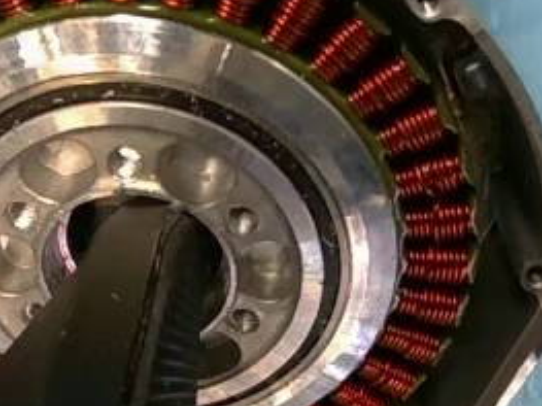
Point column 9, row 11 is how far from the camera?
[A] 8 cm
[B] 16 cm
=> [A]
Kindly provide the distance between point column 159, row 200 and point column 536, row 155.
[A] 3 cm
[B] 7 cm
[C] 2 cm
[D] 4 cm
=> [D]
In this picture, how far from the camera is point column 213, row 330?
[A] 23 cm
[B] 15 cm
[C] 34 cm
[D] 10 cm
=> [D]
Please estimate how far point column 213, row 330 lies from point column 9, row 11.
[A] 6 cm
[B] 4 cm
=> [B]
